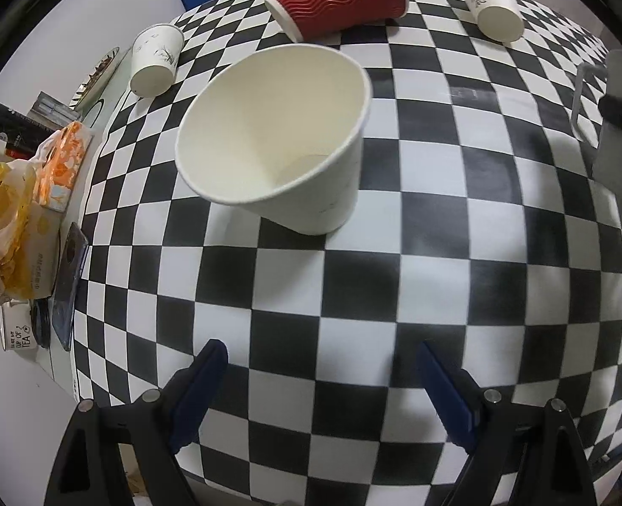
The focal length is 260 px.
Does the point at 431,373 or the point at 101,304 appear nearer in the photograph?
the point at 431,373

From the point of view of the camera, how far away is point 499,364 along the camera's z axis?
0.443ft

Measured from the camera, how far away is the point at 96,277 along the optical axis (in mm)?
234

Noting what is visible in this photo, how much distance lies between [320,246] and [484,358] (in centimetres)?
14.0

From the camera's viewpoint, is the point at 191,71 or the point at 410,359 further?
the point at 191,71

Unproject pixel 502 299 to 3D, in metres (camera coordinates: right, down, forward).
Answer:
(0.132, 0.030, 0.143)

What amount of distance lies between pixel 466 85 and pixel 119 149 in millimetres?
411

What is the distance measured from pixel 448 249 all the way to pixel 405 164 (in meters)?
0.07

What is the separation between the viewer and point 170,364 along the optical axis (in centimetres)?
19.1

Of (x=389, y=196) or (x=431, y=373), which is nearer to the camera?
(x=431, y=373)

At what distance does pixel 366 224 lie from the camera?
173 mm

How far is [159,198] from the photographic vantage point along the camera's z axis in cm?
22.5

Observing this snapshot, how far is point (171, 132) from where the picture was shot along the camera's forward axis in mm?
239

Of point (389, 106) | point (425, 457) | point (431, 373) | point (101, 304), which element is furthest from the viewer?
point (101, 304)

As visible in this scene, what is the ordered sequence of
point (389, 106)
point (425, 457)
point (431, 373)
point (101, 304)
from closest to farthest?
point (431, 373) → point (425, 457) → point (389, 106) → point (101, 304)

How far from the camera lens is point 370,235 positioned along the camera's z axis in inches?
6.74

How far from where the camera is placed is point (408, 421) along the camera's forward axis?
0.463ft

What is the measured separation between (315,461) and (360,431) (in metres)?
0.05

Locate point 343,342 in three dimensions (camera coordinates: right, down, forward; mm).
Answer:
(21, 59, 163)

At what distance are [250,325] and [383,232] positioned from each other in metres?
0.11

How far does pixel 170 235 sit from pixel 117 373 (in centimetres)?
17.2

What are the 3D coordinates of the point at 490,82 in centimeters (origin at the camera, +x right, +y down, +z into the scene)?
(17.3, -17.2, 16.9)

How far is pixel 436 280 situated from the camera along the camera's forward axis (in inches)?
6.15
